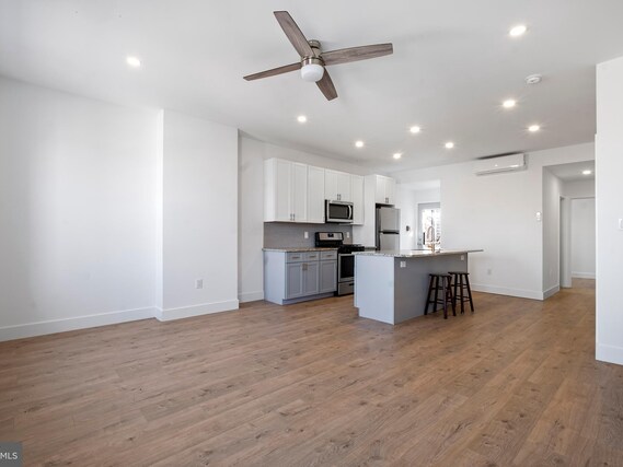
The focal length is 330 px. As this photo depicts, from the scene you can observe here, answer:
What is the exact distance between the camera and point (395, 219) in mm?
7596

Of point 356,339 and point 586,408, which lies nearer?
point 586,408

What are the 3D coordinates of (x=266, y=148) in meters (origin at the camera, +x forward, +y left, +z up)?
(5.57, 0.78, 1.47)

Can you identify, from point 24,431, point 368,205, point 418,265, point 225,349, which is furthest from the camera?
point 368,205

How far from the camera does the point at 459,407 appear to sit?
2167 millimetres

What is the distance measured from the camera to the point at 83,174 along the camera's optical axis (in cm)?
367

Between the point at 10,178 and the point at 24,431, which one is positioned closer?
the point at 24,431

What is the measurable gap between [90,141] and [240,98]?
1.85 m

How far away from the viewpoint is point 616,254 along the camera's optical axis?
2.95 m

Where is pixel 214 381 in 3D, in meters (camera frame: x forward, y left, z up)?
(2.46, 0.75, -1.13)

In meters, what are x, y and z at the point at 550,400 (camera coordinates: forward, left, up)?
(2.29, -1.62, -1.14)

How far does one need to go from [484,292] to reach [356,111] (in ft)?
14.8

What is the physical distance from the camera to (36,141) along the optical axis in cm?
338

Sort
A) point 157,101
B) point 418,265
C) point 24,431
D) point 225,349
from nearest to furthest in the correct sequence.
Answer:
point 24,431 → point 225,349 → point 157,101 → point 418,265

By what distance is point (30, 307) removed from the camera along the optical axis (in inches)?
132

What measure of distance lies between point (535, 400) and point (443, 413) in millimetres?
722

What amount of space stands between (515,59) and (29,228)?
5017 mm

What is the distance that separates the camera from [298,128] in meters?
4.78

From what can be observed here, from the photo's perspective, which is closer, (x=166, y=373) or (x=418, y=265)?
(x=166, y=373)

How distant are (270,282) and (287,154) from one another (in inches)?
91.0

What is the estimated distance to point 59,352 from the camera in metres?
2.95

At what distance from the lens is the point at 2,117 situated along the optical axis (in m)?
3.19

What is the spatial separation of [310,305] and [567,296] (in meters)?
4.81
